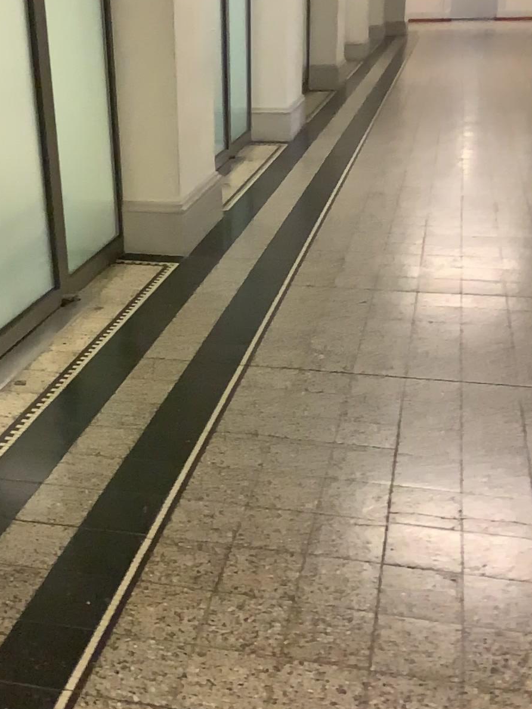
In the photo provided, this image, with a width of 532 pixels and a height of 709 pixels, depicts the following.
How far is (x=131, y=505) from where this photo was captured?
276 cm

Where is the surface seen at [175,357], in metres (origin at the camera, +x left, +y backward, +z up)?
(0.36, -3.79, -0.01)

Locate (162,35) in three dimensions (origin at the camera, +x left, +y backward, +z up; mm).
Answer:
(523, -4718, 1616)

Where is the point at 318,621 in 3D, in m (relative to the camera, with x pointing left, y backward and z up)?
(-0.13, -2.30, -0.64)

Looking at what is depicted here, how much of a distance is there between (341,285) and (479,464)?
175 cm

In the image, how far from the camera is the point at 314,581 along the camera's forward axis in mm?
2439

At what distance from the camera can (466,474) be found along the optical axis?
115 inches

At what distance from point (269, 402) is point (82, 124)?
1.98 metres

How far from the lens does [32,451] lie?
306 centimetres

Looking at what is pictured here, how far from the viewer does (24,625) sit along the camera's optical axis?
226 cm

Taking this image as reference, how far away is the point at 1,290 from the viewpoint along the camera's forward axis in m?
3.85

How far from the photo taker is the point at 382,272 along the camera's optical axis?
475 cm

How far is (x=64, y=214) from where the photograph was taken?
14.5 feet

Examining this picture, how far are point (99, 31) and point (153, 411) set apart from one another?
238cm

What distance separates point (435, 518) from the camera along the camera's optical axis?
8.88 ft
